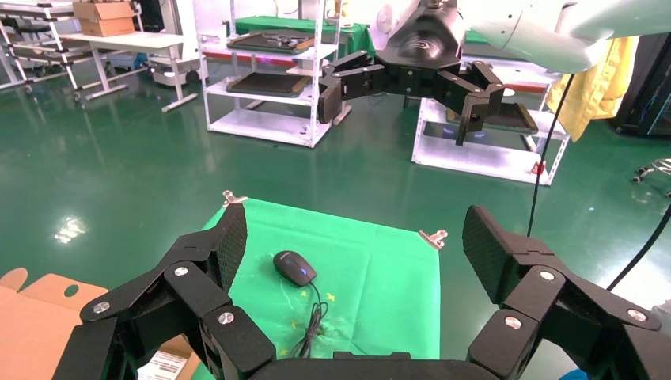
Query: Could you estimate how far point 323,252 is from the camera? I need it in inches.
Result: Close to 31.6in.
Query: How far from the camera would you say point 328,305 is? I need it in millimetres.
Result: Point 328,305 sits about 679mm away.
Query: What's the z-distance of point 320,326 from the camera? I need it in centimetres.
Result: 64.0cm from the camera.
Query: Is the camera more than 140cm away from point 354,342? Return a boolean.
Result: false
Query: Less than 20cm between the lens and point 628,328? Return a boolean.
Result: true
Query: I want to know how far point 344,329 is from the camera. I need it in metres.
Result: About 0.637m.
